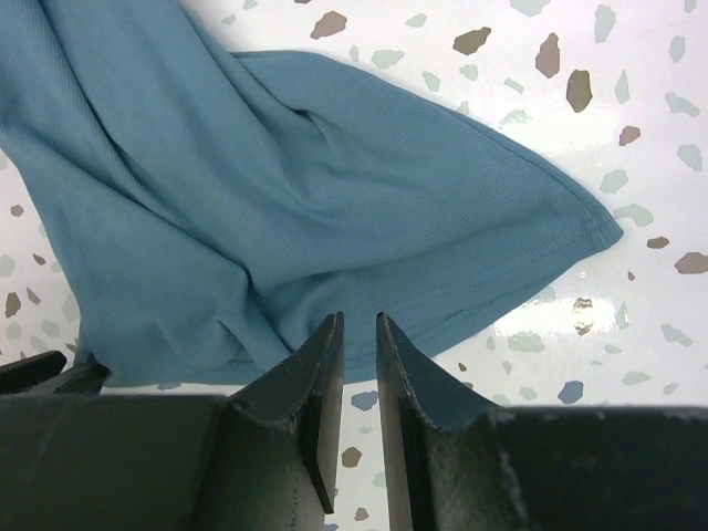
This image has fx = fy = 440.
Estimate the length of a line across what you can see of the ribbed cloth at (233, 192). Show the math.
Real size ~ 31.3 cm
Edge pixels: (30, 192), (587, 192)
Apparent size = 587 - 30 = 557 px
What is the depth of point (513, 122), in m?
0.228
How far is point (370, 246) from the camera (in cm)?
22.8
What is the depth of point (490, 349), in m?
0.252
